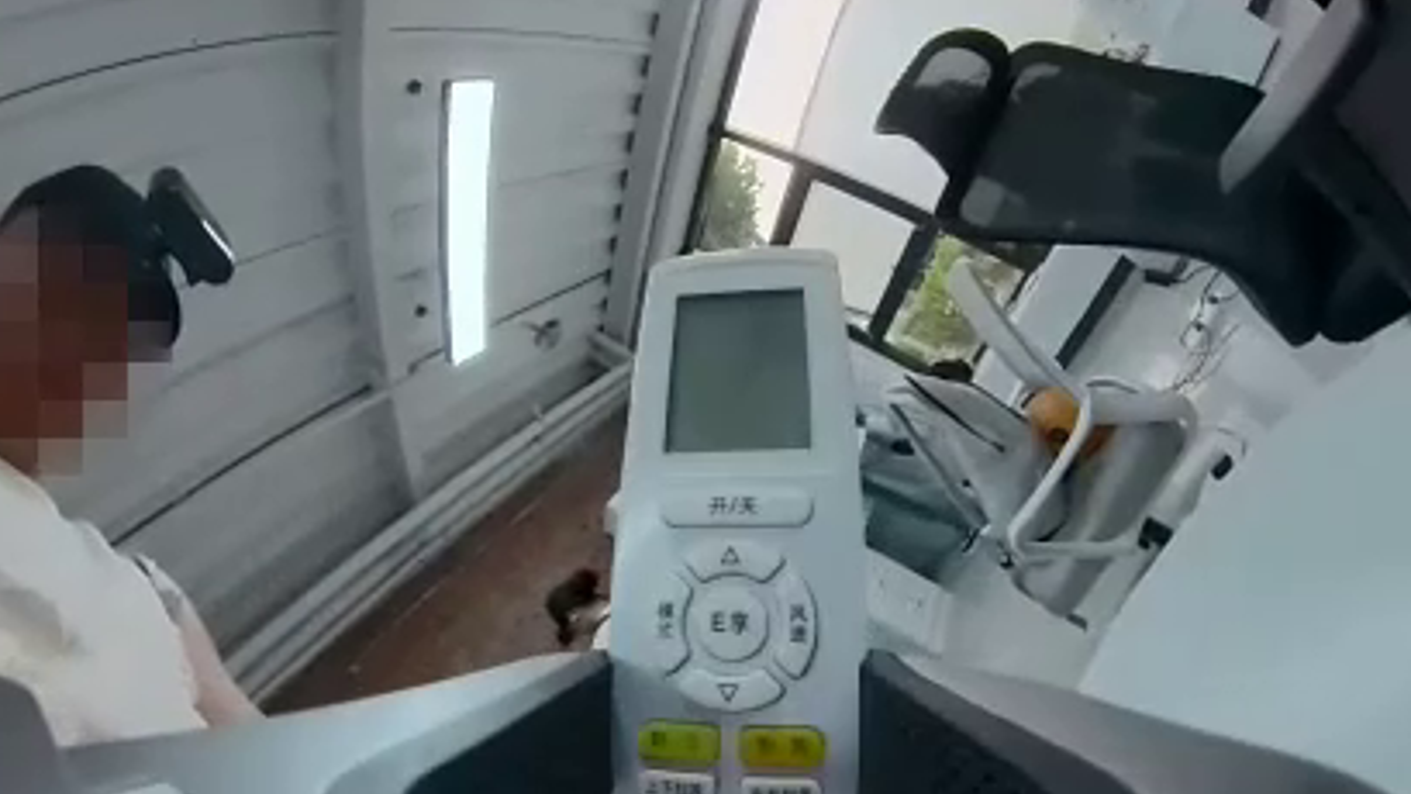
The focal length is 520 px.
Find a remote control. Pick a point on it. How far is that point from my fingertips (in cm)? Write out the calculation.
Where the fingertips would meet: pixel (714, 647), depth ≈ 10.7 cm
Remote control: pixel (736, 578), depth ≈ 9.6 cm
Forward = object depth - fingertip depth = 9.6 - 10.7 = -1.1 cm
Right of the fingertips ≈ 0.5 cm
Down from the fingertips ≈ -2.0 cm
Distance = sqrt(forward^2 + right^2 + down^2) = sqrt((-1.1)^2 + 0.5^2 + (-2.0)^2) = 2.3 cm
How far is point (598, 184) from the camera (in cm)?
302.2
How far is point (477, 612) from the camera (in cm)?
239.5
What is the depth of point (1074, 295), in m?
2.589
